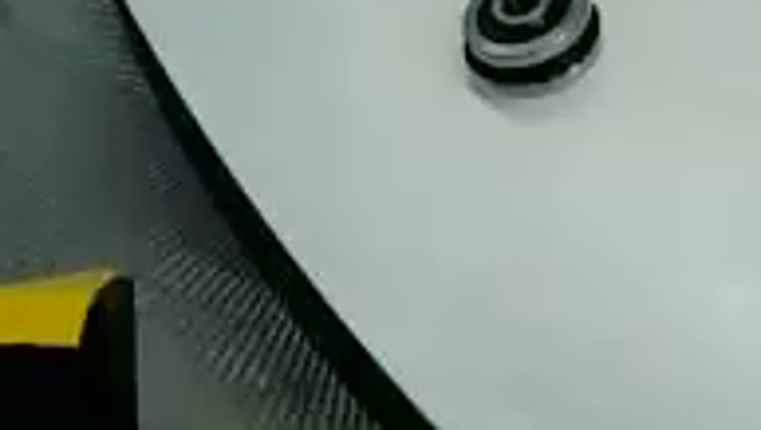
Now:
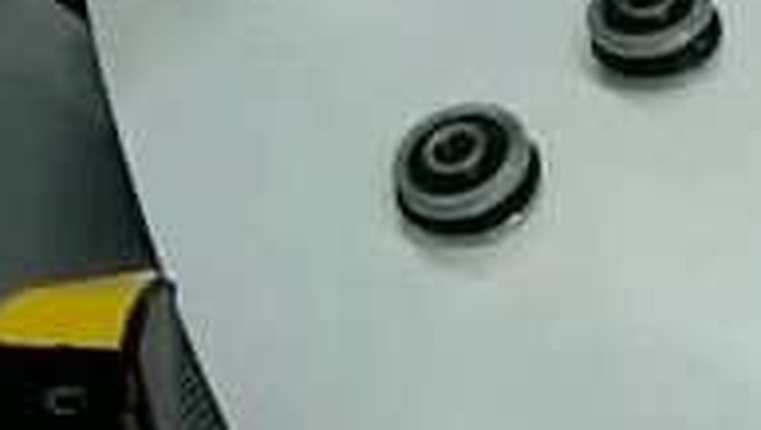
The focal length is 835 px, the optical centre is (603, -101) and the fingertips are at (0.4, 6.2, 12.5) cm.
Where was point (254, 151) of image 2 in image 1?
[310, 44]
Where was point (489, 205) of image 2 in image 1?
[553, 53]
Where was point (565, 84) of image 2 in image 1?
out of view
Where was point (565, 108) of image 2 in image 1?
out of view
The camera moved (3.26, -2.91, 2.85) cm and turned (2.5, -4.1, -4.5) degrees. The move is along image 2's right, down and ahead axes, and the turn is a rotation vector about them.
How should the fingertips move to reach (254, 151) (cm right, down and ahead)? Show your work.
Same point in image 1: (310, 44)
Lens distortion: too large to triangulate
Depth ≈ 27.3 cm
Right of the camera ≈ -12.6 cm
Down from the camera ≈ 9.1 cm
From the fingertips = (right, down, depth) - fingertips = (-12.6, 9.1, 27.3) - (0.4, 6.2, 12.5) = (-13.0, 2.9, 14.8) cm
If I closed now, would that point be between the fingertips? no
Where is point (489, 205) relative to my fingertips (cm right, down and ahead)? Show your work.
Same point in image 1: (553, 53)
Lens distortion: too large to triangulate
Depth ≈ 21.8 cm
Right of the camera ≈ -3.1 cm
Down from the camera ≈ 8.5 cm
From the fingertips = (right, down, depth) - fingertips = (-3.1, 8.5, 21.8) - (0.4, 6.2, 12.5) = (-3.5, 2.3, 9.3) cm
If I closed now, would that point be between the fingertips? no
